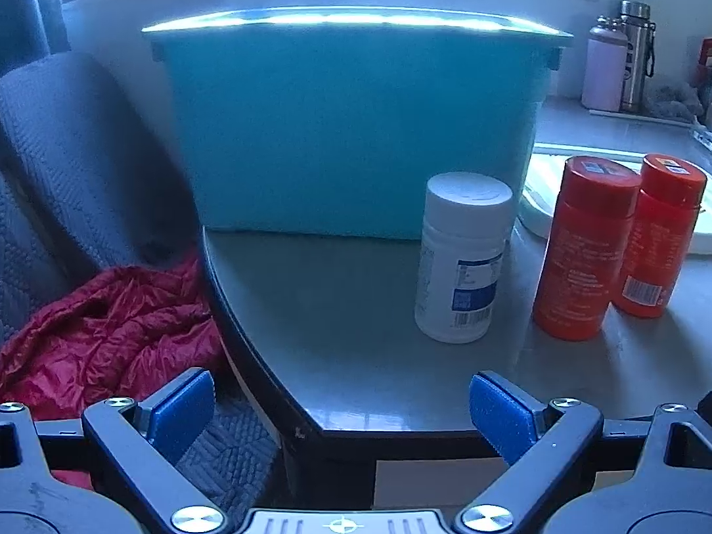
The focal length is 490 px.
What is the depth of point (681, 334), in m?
0.30
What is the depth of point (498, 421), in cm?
11.0
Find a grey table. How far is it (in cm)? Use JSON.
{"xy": [351, 330], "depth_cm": 32.0}
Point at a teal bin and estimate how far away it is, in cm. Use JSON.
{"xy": [351, 127], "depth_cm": 33.8}
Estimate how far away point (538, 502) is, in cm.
6.0
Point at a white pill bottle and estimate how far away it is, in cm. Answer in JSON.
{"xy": [463, 258], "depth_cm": 27.5}
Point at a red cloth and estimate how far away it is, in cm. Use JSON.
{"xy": [108, 330], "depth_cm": 65.1}
